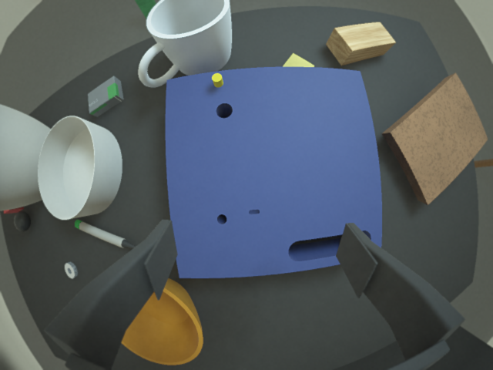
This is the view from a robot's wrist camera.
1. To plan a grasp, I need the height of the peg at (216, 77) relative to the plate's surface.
1.2 cm.
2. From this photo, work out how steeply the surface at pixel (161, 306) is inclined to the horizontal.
0 degrees.
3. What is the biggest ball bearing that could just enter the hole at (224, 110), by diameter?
1.5 cm.
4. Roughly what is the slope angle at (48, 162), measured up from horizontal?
89 degrees.
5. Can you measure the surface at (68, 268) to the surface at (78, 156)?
18.9 cm.
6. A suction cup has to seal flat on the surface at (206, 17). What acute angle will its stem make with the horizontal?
4 degrees.
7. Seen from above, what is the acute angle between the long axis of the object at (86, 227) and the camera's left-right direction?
11 degrees.
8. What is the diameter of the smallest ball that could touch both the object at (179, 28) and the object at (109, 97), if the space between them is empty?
6.2 cm.
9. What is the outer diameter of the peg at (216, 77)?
0.9 cm.
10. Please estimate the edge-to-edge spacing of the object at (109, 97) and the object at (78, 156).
1.5 cm.
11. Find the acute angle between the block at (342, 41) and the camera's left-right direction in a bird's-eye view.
26 degrees.
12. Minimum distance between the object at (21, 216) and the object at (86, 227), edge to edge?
15.8 cm.
